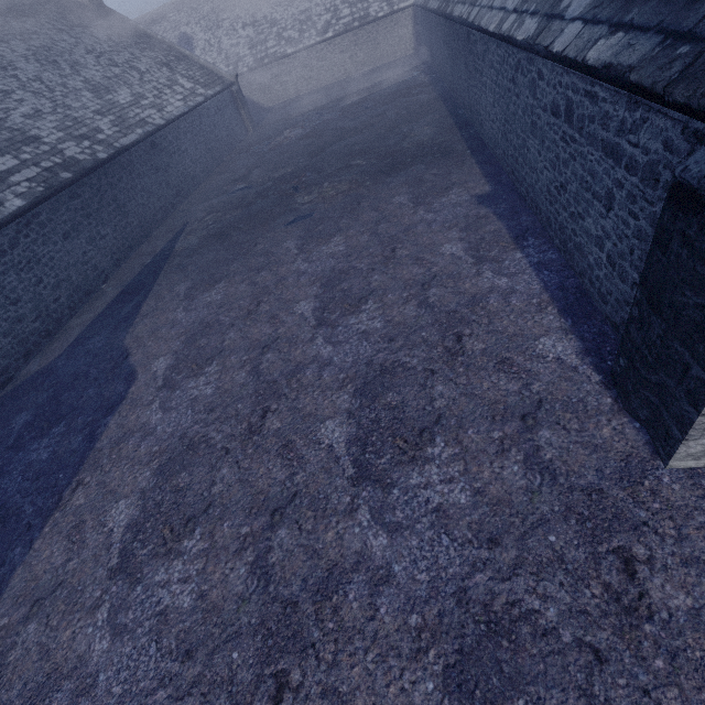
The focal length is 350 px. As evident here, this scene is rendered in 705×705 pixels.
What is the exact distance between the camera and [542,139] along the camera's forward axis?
6.22 m

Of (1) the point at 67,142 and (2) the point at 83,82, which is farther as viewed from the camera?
(2) the point at 83,82

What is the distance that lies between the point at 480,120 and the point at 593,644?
12733 millimetres

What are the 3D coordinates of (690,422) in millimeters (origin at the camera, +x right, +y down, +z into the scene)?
(2915, 604, 3043)

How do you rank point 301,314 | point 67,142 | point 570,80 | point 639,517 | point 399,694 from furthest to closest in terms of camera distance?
point 67,142
point 301,314
point 570,80
point 639,517
point 399,694

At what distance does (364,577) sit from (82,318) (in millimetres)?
11268

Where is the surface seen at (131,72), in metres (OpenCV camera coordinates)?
(-11.21, -14.23, 17.89)

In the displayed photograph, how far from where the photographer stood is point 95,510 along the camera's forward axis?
17.4 feet

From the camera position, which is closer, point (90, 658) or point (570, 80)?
point (90, 658)

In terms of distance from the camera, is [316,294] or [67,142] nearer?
[316,294]

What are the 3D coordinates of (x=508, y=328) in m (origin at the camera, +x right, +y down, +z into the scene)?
(2.39, -0.36, 5.41)

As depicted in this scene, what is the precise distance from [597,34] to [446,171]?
21.1ft

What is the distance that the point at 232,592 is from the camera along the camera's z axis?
12.9 ft

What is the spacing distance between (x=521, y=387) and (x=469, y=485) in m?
1.53

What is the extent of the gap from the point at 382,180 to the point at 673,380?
10.1 m

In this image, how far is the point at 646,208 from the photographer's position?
12.1 ft

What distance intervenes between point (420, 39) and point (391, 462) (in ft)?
117

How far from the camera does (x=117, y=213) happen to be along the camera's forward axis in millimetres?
13125

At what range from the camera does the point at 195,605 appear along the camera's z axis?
3.95 m

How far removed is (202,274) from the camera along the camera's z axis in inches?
403

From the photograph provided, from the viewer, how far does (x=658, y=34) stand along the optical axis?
126 inches

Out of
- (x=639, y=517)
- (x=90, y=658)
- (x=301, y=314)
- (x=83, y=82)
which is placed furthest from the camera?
(x=83, y=82)

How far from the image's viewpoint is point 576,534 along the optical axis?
3.38 metres
